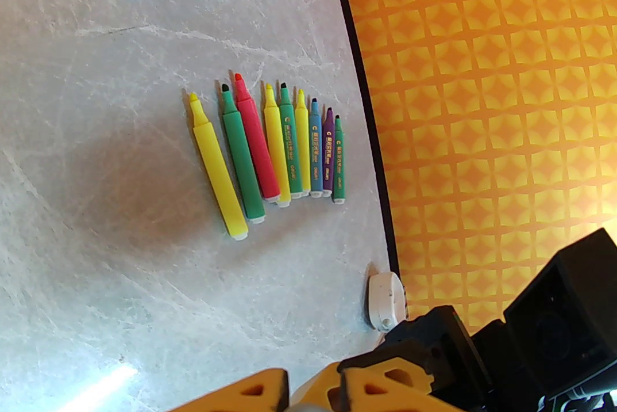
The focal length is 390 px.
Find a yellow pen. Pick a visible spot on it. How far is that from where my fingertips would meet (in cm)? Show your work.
Where the fingertips would meet: pixel (283, 365), depth ≈ 9.2 cm
Yellow pen: pixel (204, 130), depth ≈ 28.4 cm
Ahead = object depth - fingertip depth = 28.4 - 9.2 = 19.2 cm
Right of the fingertips ≈ -7.0 cm
Down from the fingertips ≈ -8.9 cm
Total distance = √(ahead² + right² + down²) = √(19.2² + (-7.0)² + (-8.9)²) = 22.3 cm
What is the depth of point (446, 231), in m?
0.733
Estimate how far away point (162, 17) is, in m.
0.262
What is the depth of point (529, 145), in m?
0.622
